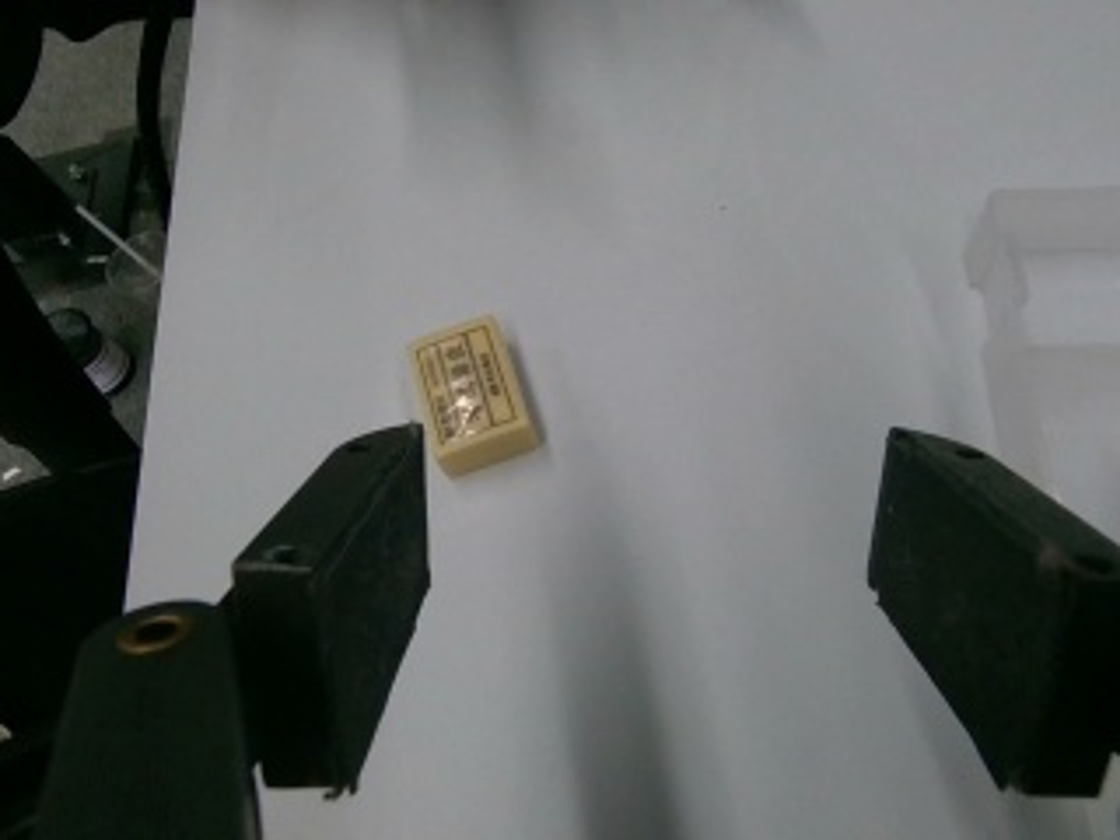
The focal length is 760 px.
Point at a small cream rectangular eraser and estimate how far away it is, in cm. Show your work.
Position in the image: (474, 397)
Endpoints: (447, 331), (494, 463)
Span in pixels = sqrt((494 - 447)^2 + (463 - 331)^2) = 140 px
Physical span ≈ 3.4 cm
Distance from the camera = focal length * physical span / span in pixels = 760 * 3.4 / 140 = 18.5 cm
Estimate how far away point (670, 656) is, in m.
0.154
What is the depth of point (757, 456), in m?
0.172
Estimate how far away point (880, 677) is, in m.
0.147
